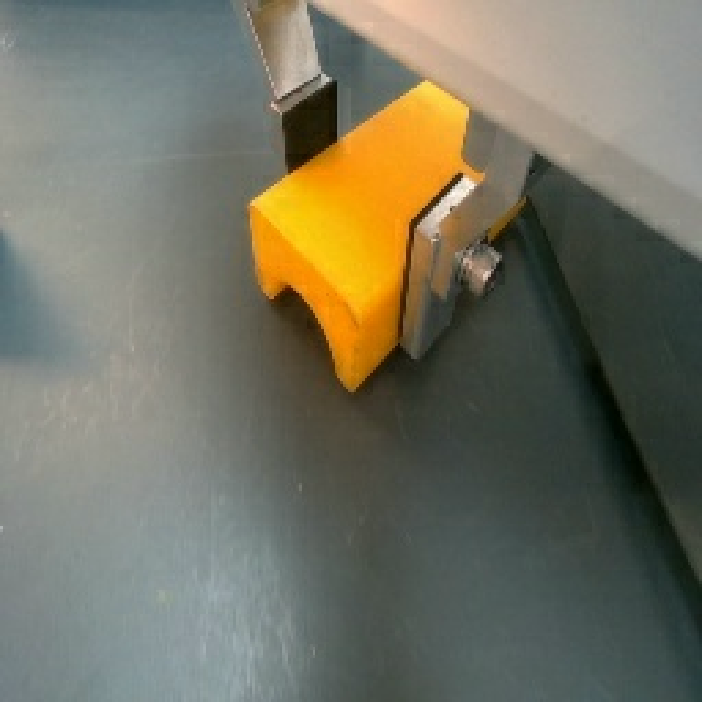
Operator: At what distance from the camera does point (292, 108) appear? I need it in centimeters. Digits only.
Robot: 13.6
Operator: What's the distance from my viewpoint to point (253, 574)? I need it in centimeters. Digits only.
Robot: 11.2
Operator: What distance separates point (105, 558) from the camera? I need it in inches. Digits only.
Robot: 4.4
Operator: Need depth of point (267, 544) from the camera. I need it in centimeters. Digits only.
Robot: 11.6
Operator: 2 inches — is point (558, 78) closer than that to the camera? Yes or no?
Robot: No
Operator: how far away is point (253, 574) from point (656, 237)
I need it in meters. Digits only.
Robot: 0.146
